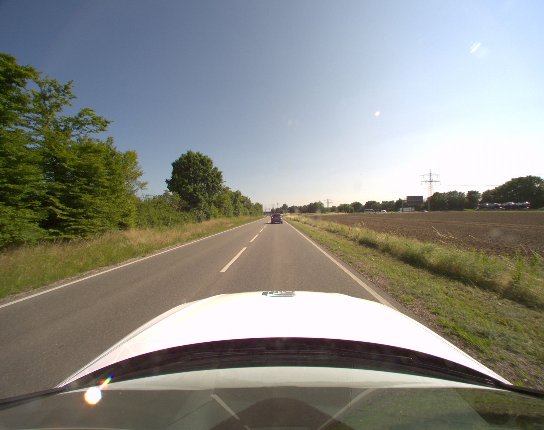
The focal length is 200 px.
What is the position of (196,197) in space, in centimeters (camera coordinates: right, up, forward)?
(-941, 185, 2402)

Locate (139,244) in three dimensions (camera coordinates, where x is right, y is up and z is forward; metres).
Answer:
(-6.12, -1.38, 9.13)

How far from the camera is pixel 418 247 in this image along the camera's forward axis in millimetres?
6906

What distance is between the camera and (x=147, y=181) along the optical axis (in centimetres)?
1415

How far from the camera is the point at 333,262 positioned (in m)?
6.23

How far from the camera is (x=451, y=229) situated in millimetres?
19381

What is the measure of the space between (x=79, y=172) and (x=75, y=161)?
52 cm

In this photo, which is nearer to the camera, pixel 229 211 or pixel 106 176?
pixel 106 176

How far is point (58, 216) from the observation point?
8.21 m

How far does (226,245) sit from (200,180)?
17.4m

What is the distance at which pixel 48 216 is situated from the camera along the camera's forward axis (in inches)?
295

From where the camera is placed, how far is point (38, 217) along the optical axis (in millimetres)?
7318

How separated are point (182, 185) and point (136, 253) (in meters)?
15.5

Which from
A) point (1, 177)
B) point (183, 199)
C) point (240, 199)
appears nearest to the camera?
point (1, 177)

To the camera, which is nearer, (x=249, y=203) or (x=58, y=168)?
(x=58, y=168)

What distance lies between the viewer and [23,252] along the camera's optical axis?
697 centimetres

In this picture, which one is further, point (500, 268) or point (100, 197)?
point (100, 197)

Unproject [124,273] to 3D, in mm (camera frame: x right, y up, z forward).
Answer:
(-4075, -1575, 5477)

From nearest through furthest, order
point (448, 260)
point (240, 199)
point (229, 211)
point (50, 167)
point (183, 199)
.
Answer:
point (448, 260) → point (50, 167) → point (183, 199) → point (229, 211) → point (240, 199)

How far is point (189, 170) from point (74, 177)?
58.5 ft

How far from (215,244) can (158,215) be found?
27.0ft

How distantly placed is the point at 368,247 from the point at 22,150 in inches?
516

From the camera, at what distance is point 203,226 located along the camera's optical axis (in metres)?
19.6
